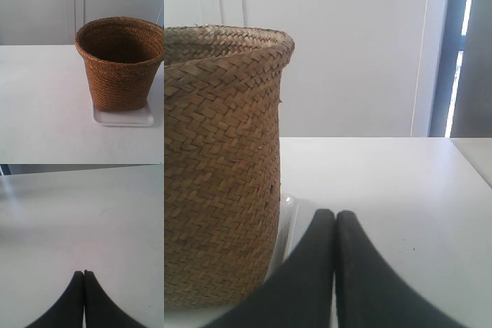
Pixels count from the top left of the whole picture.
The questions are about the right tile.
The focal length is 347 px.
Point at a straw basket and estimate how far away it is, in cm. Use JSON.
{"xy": [192, 165], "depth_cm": 25.0}
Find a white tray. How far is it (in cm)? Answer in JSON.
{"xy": [289, 218], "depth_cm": 47.3}
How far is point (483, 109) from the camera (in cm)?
98.0
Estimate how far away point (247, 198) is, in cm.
29.2
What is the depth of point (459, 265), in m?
0.384
